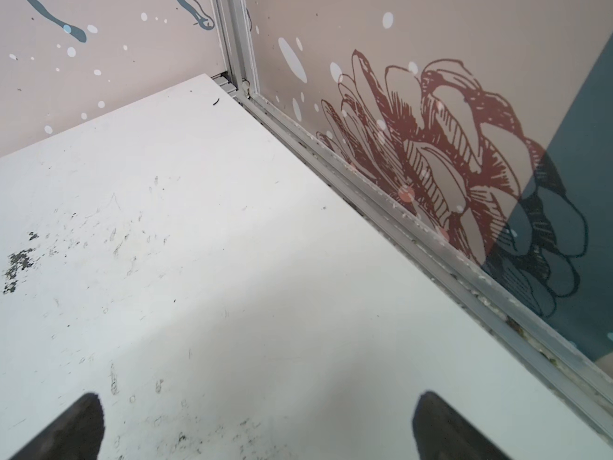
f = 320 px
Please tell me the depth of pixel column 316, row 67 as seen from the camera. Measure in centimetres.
34.8 centimetres
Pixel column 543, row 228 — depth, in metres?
0.232 metres
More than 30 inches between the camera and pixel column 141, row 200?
no
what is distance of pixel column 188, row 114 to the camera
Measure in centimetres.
39.9 centimetres
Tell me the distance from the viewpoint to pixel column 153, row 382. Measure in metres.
0.194 metres
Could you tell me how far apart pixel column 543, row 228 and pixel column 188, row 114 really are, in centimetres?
37.9 centimetres
